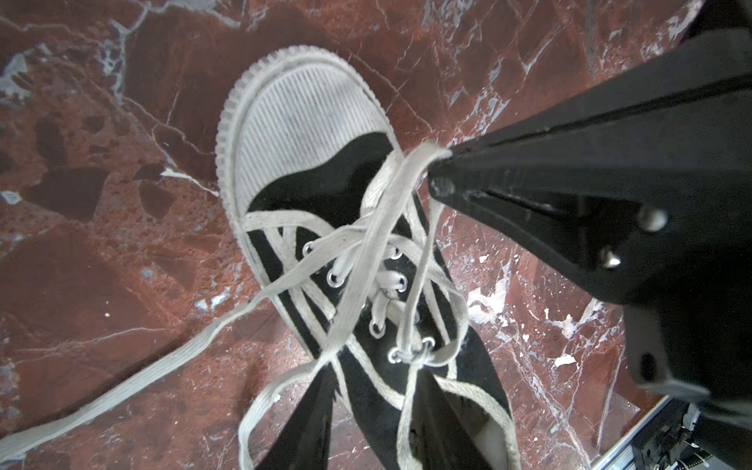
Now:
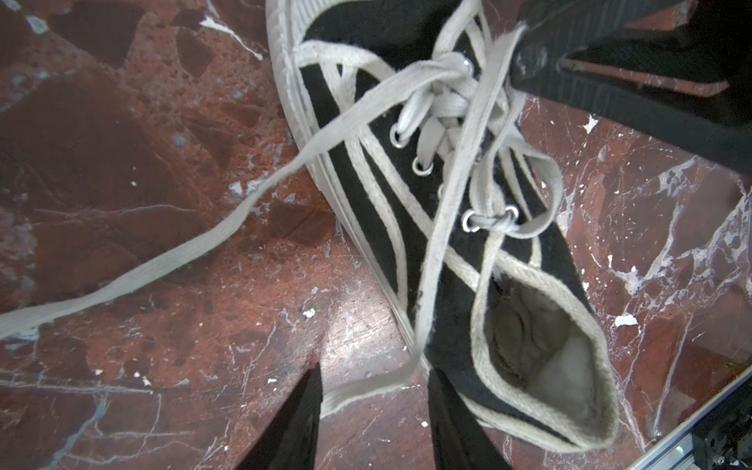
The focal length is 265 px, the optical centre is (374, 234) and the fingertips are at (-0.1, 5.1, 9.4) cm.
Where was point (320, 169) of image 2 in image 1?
[272, 300]
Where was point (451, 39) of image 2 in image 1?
[374, 197]
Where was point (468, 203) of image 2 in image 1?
[393, 343]
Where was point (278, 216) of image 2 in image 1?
[242, 322]
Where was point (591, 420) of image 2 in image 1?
out of view
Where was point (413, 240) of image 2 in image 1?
[349, 365]
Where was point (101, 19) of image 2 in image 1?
[70, 184]
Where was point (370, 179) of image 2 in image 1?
[311, 318]
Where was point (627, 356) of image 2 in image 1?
[568, 389]
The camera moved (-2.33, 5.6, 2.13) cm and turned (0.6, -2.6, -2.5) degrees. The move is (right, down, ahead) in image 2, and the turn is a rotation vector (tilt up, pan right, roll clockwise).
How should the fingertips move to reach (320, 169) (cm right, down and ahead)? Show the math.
In image 1: (272, 300)
Lens distortion: small
Without the rotation = (272, 300) rotated by (-0.6, 2.6, 2.5) degrees = (283, 298)
Parallax in y = 298 - 169 = 129 px
Pixels from centre = 298 - 234 = 64 px
Depth = (focal length * move down - pixels from centre * move ahead) / parallax = (265 * 5.6 - 64 * 2.13) / 129 = (1484 - 136.32) / 129 = 1347.68 / 129 = 10.4 cm
Right of the camera ~ -2.1 cm
Down from the camera ~ -2.4 cm
From the fingertips = (right, down, depth) - fingertips = (-2.1, -2.4, 10.4) - (-0.1, 5.1, 9.4) = (-2.0, -7.5, 1.0) cm
Between the fingers? no
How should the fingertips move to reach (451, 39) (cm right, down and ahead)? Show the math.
In image 1: (374, 197)
Lens distortion: small
Without the rotation = (374, 197) rotated by (-0.6, 2.6, 2.5) degrees = (388, 200)
Parallax in y = 200 - 39 = 161 px
Pixels from centre = 200 - 234 = -34 px
Depth = (focal length * move down - pixels from centre * move ahead) / parallax = (265 * 5.6 - (-34) * 2.13) / 161 = (1484 - (-72.42)) / 161 = 1556.42 / 161 = 9.7 cm
Right of the camera ~ 2.8 cm
Down from the camera ~ -6.6 cm
From the fingertips = (right, down, depth) - fingertips = (2.8, -6.6, 9.7) - (-0.1, 5.1, 9.4) = (2.9, -11.7, 0.3) cm
Between the fingers? no
